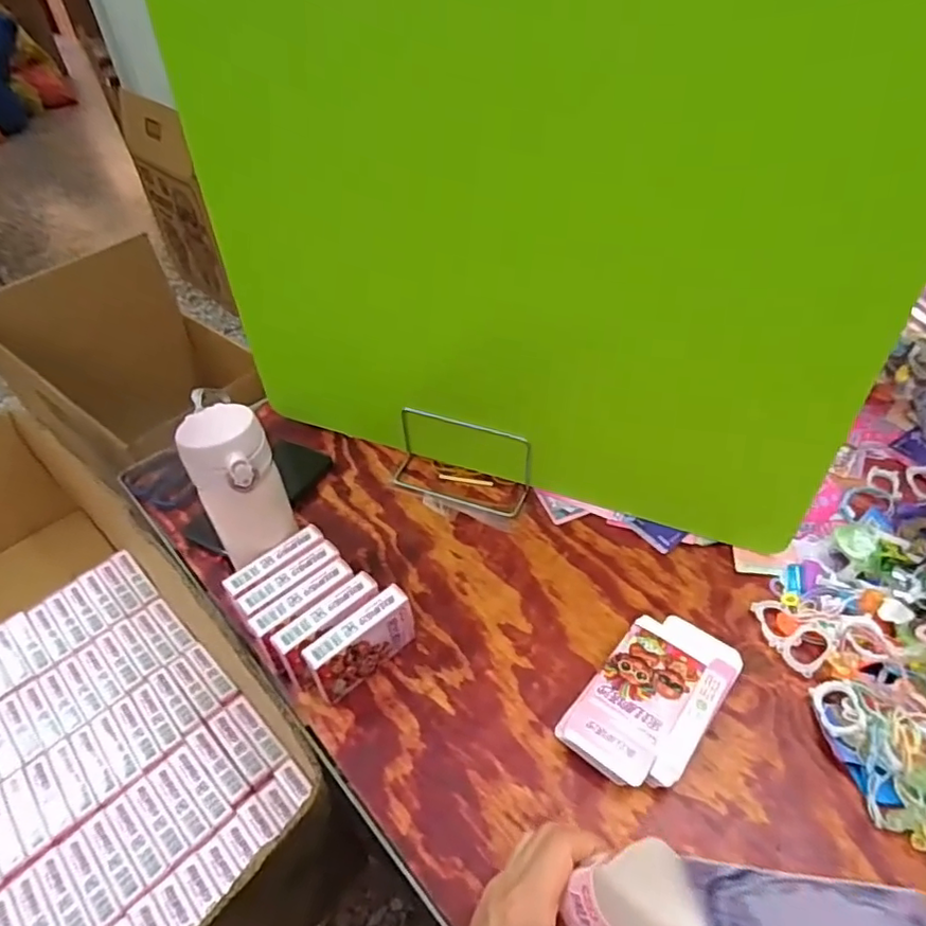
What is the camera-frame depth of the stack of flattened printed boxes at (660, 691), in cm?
49.8
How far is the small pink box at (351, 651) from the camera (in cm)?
51.7
